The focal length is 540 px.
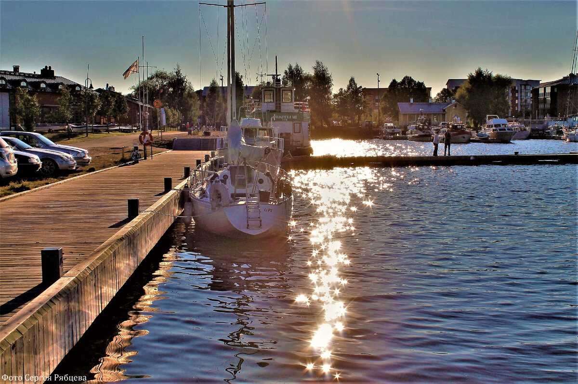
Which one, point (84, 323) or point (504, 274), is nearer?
point (84, 323)

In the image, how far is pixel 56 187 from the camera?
20188 millimetres

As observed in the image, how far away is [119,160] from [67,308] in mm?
27052

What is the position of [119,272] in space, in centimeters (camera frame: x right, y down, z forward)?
(-336, 159, 1070)

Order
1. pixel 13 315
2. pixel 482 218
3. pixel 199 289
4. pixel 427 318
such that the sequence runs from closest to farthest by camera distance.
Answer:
pixel 13 315 → pixel 427 318 → pixel 199 289 → pixel 482 218

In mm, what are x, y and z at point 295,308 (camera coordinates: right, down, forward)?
(130, 2330, 10805)

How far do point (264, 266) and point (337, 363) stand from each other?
611cm

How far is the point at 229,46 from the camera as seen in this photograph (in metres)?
24.1

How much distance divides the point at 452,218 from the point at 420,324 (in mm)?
11854

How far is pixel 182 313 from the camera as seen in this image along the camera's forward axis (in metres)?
10.5

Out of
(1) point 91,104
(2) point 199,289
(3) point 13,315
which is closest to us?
(3) point 13,315

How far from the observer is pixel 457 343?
8930mm

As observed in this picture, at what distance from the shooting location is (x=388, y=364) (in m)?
8.16

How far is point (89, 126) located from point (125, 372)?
76035 mm

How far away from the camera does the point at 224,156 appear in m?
22.2

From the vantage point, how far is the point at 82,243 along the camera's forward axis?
1108 cm

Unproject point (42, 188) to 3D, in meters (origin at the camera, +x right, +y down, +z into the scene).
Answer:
(-8.98, -0.14, 19.70)

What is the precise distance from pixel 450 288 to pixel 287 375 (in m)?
5.30

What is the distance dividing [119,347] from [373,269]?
6.80 metres

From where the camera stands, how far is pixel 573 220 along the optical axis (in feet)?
66.1

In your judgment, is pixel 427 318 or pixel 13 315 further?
pixel 427 318

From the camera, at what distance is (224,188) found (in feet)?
53.7

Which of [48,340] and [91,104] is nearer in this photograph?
[48,340]
